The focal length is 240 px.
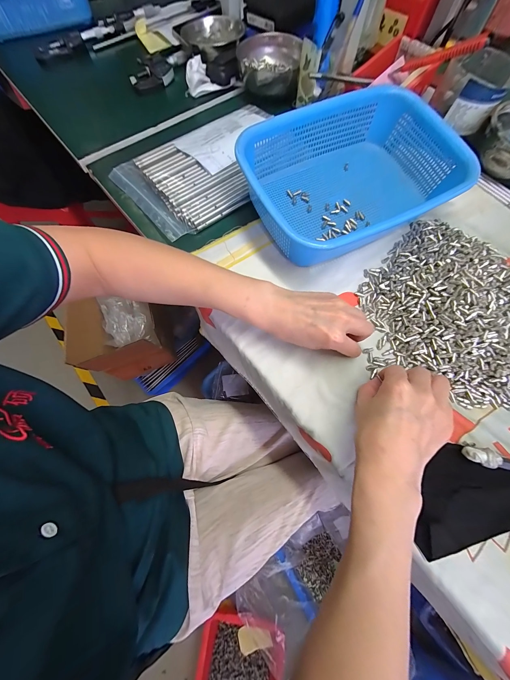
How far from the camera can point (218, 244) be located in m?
0.36

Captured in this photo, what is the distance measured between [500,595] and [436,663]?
681 millimetres

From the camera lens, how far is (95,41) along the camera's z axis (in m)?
0.55

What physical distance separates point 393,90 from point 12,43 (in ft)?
2.82

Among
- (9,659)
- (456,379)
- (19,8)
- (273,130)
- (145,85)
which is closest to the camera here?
(9,659)

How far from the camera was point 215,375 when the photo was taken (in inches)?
37.90

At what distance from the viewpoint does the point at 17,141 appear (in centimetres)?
69.6

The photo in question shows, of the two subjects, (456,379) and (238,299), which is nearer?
(238,299)

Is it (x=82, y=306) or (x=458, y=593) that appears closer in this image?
(x=458, y=593)

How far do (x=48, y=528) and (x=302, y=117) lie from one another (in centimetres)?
50.8

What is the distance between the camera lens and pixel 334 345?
0.798 ft

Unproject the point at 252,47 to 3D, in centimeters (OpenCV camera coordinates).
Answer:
(-0.4, -54.6, 45.3)

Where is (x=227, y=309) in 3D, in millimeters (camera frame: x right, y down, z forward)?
(-29, -32, 257)

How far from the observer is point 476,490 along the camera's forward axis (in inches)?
9.37

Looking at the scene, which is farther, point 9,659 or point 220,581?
point 220,581

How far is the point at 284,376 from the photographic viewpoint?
284 mm

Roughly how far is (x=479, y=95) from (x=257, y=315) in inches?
18.94

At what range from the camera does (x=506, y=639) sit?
0.20 metres

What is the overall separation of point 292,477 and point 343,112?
1.920 ft

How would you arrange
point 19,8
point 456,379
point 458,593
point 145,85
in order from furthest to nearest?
point 19,8
point 145,85
point 456,379
point 458,593

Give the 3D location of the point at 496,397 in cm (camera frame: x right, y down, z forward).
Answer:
(27.2, 6.5, 27.4)

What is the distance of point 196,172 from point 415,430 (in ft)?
1.44

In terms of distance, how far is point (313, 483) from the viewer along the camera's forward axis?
429 millimetres
